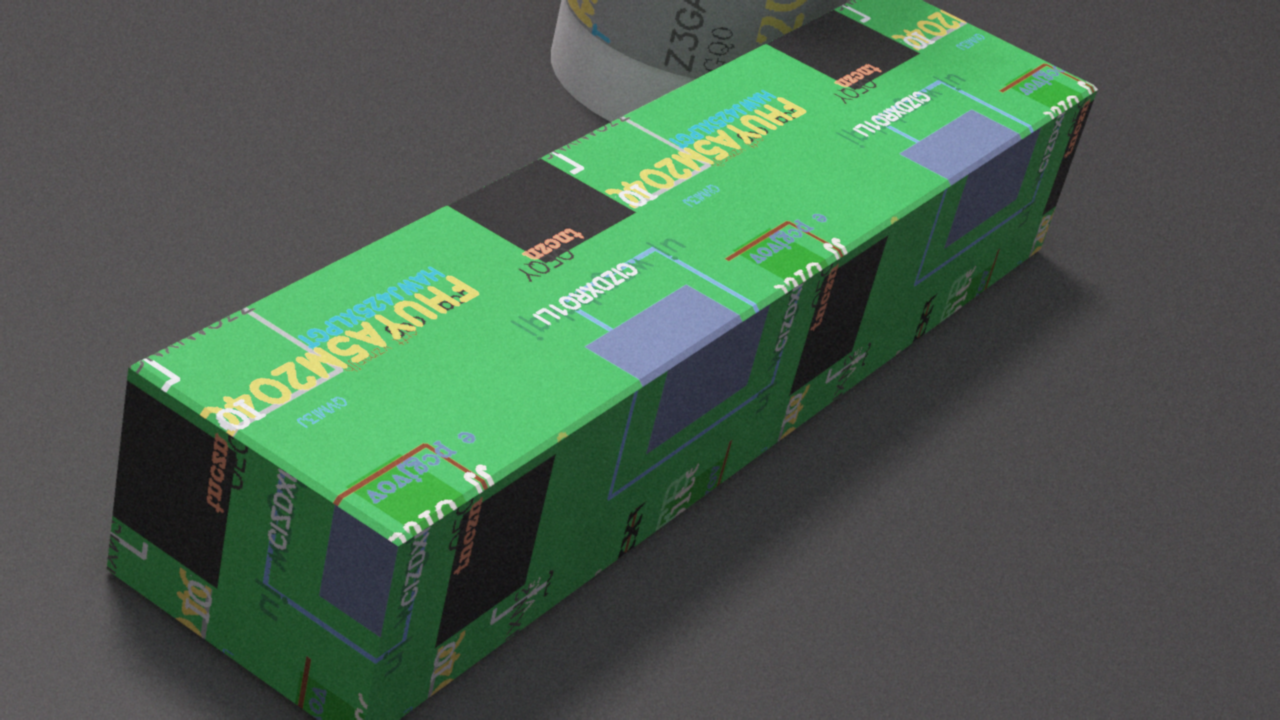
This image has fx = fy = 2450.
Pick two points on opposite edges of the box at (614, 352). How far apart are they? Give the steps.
True size ≈ 5.9 cm
Edge pixels: (520, 168), (691, 504)
Size in the image = √((691 - 520)² + (504 - 168)²) = 377 px
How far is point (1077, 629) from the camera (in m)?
0.381
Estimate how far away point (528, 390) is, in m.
0.338
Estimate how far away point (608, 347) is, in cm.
35.1
